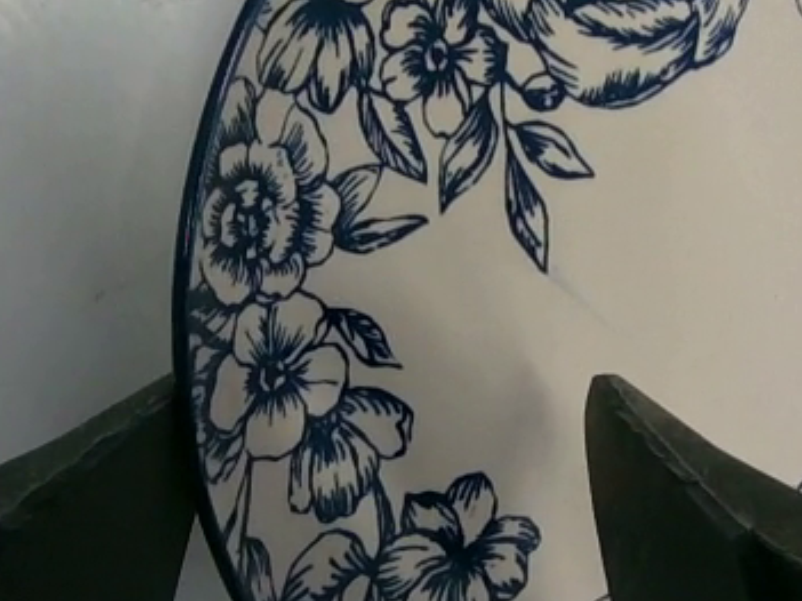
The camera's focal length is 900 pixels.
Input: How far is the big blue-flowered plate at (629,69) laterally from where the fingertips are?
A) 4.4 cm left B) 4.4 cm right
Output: B)
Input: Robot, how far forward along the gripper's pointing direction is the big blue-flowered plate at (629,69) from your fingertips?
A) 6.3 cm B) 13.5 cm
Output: A)
